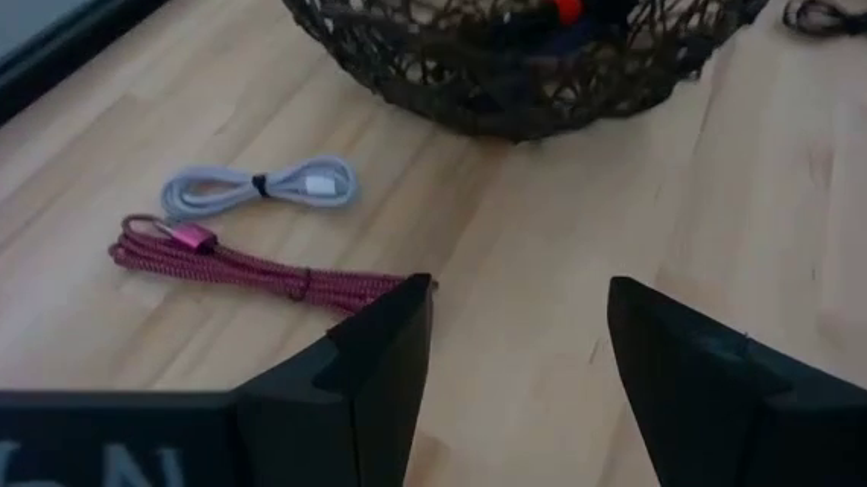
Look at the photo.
Along the gripper's pointing direction, how far is the fingertip plane from the basket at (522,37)?
a: 37.2 centimetres
b: 16.8 centimetres
c: 11.3 centimetres
d: 25.0 centimetres
d: 25.0 centimetres

Does the direction the gripper faces take it within 3 centimetres of the basket?
a: Yes
b: No
b: No

